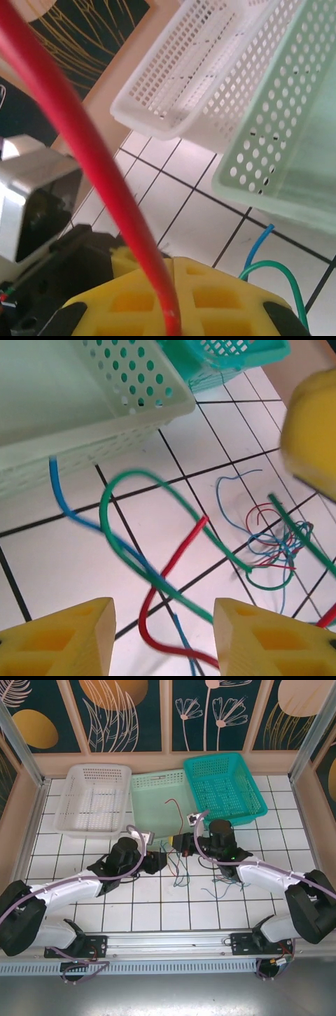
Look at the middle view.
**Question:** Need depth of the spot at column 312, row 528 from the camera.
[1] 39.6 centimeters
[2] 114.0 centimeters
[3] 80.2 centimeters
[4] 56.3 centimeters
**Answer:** [1]

